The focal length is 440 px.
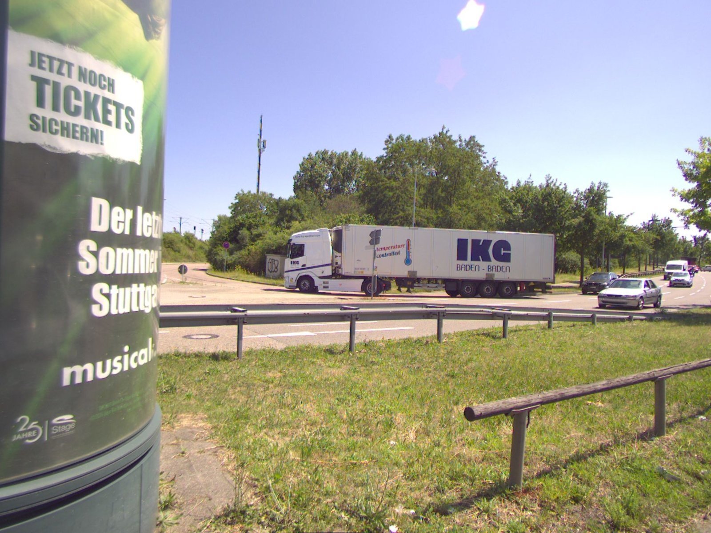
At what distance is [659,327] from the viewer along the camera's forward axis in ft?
37.5

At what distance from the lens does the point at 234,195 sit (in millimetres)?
53798

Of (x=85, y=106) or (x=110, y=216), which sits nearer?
(x=85, y=106)

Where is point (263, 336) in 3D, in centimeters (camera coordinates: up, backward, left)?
(-141, -904, 192)

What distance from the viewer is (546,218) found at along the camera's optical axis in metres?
32.7

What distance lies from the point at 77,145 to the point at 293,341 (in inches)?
251

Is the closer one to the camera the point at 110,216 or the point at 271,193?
the point at 110,216

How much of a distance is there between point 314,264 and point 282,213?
22.7 m

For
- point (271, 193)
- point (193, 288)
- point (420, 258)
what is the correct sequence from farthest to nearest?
point (271, 193) → point (420, 258) → point (193, 288)

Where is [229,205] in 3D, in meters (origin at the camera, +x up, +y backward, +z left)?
(7.13, -52.63, 15.41)

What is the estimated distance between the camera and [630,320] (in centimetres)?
1253

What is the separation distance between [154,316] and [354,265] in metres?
19.6

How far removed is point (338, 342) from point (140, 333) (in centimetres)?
437

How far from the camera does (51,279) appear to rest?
1556 mm

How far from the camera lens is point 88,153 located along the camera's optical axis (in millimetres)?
1641

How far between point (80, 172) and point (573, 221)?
138 feet

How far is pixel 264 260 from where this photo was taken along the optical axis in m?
39.3

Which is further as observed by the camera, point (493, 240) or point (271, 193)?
point (271, 193)

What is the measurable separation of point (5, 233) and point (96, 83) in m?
0.66

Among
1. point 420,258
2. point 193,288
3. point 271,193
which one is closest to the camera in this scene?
point 193,288

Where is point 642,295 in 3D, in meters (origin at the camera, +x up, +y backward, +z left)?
(-1.31, -20.98, -13.37)

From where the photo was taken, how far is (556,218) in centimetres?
3282

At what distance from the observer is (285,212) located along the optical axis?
47.0 meters
